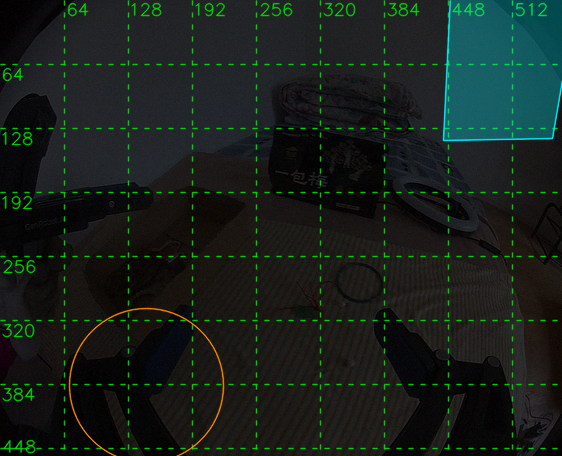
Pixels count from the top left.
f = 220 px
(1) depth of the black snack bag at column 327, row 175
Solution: roughly 40.4 centimeters
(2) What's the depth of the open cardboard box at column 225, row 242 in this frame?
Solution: roughly 30.4 centimeters
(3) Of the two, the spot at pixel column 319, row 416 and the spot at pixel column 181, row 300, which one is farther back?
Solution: the spot at pixel column 181, row 300
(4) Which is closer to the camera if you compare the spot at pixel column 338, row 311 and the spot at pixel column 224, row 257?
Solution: the spot at pixel column 338, row 311
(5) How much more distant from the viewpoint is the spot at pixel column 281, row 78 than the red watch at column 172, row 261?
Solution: roughly 73.6 centimeters
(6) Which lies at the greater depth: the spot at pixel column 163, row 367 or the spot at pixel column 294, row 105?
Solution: the spot at pixel column 294, row 105
